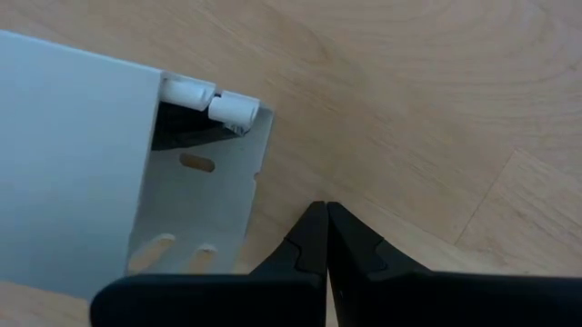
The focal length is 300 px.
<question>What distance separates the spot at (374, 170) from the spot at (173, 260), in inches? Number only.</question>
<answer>3.2</answer>
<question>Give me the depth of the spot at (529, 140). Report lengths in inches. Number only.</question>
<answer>4.0</answer>
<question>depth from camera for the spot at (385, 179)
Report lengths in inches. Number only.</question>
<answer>4.1</answer>
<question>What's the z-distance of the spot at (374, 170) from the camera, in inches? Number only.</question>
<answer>4.1</answer>
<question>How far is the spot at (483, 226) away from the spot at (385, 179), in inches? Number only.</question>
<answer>1.6</answer>
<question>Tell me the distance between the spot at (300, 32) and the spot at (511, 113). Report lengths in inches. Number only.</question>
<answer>3.0</answer>
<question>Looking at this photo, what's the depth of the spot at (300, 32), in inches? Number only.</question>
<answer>3.9</answer>
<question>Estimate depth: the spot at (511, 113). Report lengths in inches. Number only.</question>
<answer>3.9</answer>
